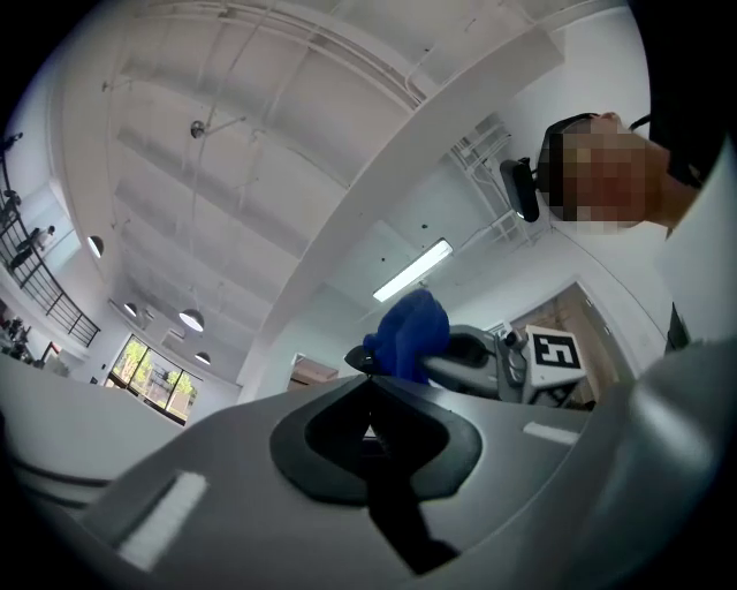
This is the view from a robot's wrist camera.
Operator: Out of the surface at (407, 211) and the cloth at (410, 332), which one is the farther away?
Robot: The surface at (407, 211)
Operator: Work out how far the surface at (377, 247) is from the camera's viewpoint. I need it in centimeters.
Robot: 281.8 centimeters
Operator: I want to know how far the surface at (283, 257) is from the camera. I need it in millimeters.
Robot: 2751 millimeters
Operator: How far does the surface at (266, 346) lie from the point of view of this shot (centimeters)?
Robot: 209.4 centimeters
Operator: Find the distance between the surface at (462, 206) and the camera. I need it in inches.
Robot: 86.2 inches
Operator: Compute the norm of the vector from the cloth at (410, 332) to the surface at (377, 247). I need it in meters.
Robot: 2.761 meters
